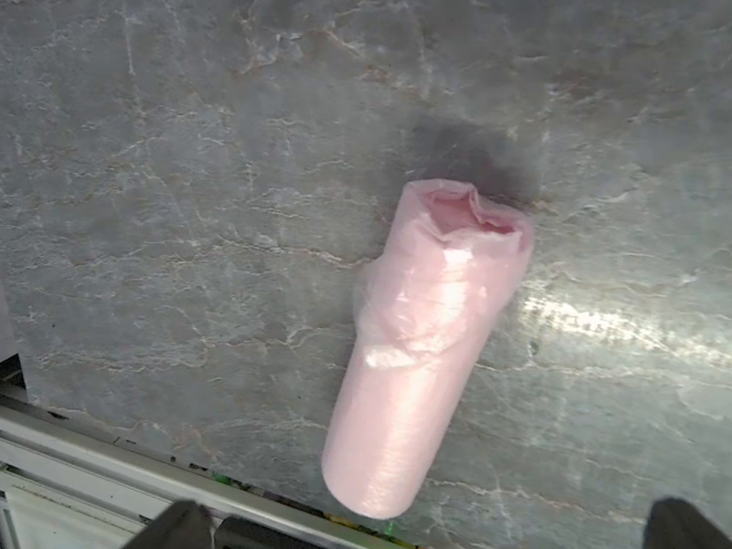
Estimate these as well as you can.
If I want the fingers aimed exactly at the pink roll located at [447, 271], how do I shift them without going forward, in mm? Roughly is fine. right: 10 mm, up: 14 mm
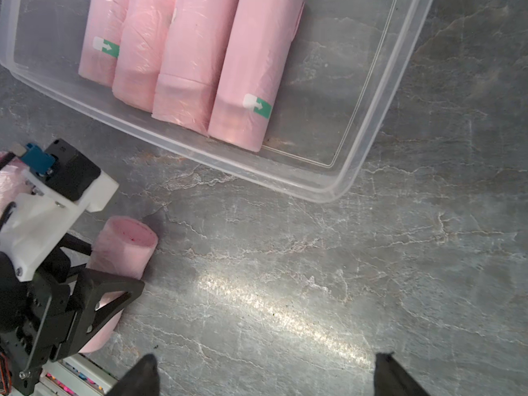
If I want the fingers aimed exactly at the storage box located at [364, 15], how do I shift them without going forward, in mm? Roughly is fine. right: 78 mm, up: 123 mm
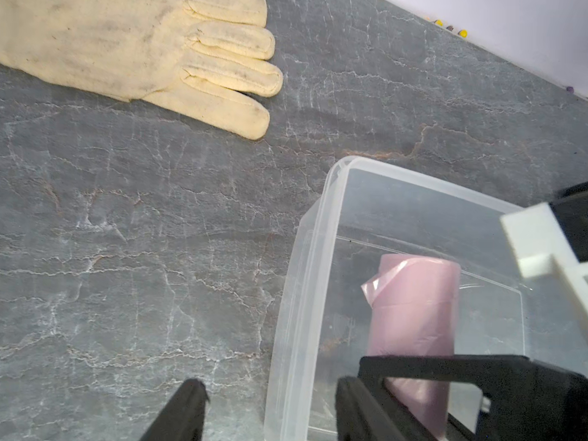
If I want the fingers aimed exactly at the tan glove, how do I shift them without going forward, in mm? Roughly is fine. left: 77 mm, up: 113 mm
